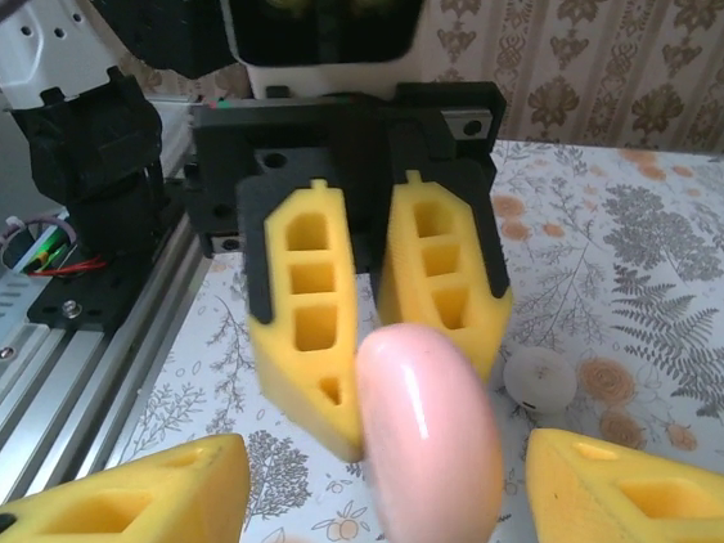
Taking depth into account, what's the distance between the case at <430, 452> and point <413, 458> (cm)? 0.3 centimeters or so.
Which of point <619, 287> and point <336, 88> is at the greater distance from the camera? point <619, 287>
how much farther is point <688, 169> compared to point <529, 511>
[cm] Depth difference is 28.7 centimeters.
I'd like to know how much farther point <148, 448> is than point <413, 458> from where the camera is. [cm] 23.5 centimeters, approximately.
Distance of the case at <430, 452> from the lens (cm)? Roughly 8.5 centimeters from the viewpoint.
